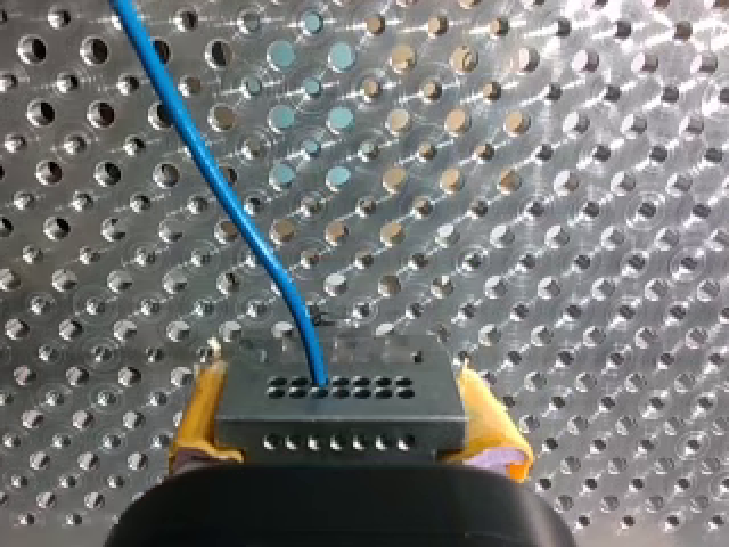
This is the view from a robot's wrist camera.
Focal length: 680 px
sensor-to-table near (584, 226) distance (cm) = 26
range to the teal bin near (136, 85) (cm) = teal bin not found
